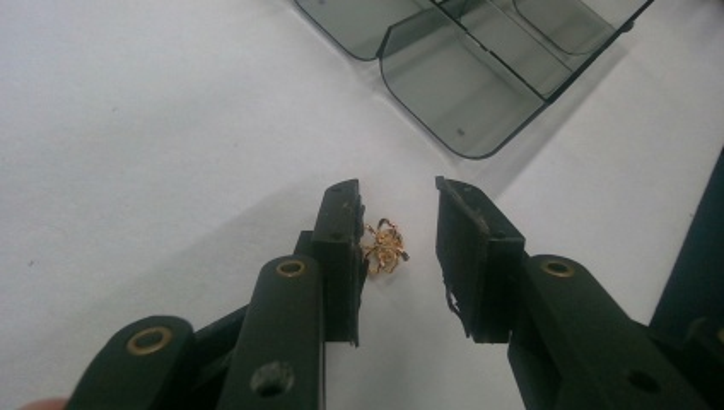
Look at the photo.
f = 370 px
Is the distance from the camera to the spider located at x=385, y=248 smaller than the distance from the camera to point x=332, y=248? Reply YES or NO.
NO
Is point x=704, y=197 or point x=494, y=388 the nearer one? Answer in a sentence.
The nearer to the camera, of point x=704, y=197 and point x=494, y=388, is point x=494, y=388.
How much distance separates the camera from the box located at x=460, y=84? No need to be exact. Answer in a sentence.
Measured from the camera, the box located at x=460, y=84 is 7 inches away.
